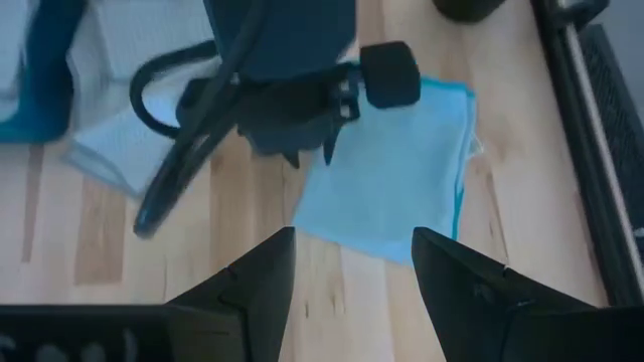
Along the approach axis only, how far from the fingertips to the light blue towel near (397, 171)?
Answer:
roughly 0.238 meters
Identify whether the light blue towel near (397, 171) is left or right of the gripper in the image.
Answer:
right
